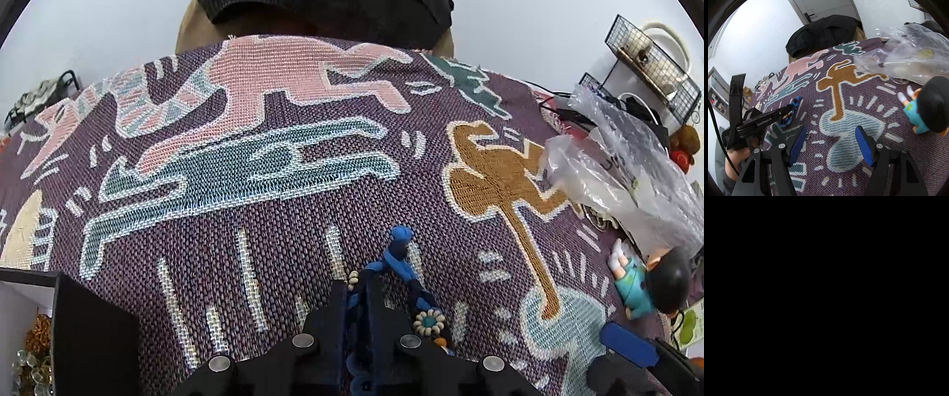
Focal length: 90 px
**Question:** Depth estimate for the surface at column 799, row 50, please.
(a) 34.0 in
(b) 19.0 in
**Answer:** b

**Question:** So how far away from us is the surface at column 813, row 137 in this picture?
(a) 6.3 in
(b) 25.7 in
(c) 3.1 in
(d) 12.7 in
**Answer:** a

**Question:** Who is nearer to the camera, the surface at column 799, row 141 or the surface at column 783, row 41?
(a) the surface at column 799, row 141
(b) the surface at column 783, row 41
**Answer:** a

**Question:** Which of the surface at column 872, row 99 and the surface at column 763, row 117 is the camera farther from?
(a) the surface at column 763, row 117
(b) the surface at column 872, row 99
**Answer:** b

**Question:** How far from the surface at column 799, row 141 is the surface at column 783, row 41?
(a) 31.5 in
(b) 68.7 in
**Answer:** b

